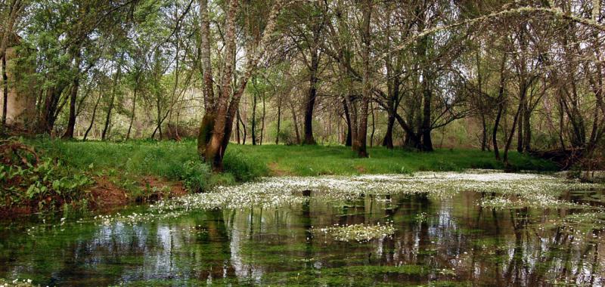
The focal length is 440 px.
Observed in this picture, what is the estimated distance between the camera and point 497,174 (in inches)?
1029

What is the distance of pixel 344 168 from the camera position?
2506cm

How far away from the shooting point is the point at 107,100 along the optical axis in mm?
35406

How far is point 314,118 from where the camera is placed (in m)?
58.8

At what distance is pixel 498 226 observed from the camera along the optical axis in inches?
369

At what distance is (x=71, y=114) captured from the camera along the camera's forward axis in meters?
30.8

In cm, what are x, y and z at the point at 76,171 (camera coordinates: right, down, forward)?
(-644, 81, 1265)

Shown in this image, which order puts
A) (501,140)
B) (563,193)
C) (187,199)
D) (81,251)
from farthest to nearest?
(501,140)
(563,193)
(187,199)
(81,251)

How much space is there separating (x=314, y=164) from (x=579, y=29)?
15.9 meters

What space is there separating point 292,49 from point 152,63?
13905 mm

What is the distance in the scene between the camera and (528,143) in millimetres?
41938

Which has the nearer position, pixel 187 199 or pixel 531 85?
pixel 187 199

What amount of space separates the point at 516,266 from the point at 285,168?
60.9 feet

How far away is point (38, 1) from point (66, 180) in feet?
54.4

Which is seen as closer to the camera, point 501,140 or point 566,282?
point 566,282

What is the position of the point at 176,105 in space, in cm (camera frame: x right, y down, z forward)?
(-1396, -423, 4928)

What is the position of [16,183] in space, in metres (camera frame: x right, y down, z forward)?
(-7.20, 1.00, 11.18)

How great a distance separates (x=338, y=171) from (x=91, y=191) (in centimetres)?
1457

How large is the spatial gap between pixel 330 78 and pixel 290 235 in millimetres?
24673

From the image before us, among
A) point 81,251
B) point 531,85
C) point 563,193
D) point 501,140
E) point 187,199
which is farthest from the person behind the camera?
point 501,140

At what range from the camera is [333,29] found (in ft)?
93.5

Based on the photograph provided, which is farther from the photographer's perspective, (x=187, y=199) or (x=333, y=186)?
(x=333, y=186)

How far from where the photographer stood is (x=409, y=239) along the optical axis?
26.2ft
